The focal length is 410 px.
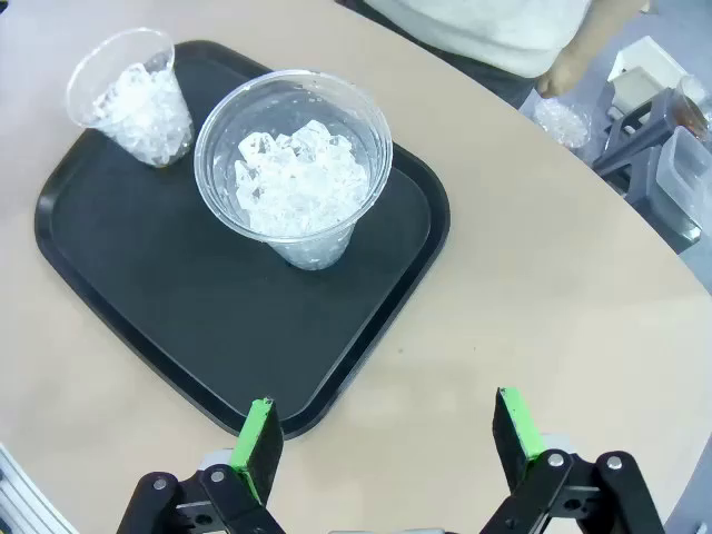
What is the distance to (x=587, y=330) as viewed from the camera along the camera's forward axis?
0.29 metres

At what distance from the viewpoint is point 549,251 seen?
30.6 cm

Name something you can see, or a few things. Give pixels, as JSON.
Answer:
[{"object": "taller cup", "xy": [295, 179]}]

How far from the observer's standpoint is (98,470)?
294mm

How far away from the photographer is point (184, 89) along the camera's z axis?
0.35 metres

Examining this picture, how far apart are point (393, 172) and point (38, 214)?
36.7cm

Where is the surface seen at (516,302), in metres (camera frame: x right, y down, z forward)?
(0.132, 0.017, 0.301)

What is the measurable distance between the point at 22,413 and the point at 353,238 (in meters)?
0.38

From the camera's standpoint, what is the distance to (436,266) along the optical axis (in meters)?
0.31

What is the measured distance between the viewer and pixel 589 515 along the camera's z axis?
0.08 m

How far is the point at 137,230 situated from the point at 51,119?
22.8 cm

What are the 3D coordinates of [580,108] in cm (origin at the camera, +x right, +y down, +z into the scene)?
(80.6, -59.8, 116.9)

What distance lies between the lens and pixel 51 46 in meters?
0.40

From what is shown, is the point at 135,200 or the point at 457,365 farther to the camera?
the point at 135,200

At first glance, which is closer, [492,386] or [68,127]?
[492,386]

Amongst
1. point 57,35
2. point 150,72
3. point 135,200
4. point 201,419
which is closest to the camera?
point 150,72

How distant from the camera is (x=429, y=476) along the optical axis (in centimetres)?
28.2

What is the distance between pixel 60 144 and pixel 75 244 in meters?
0.14
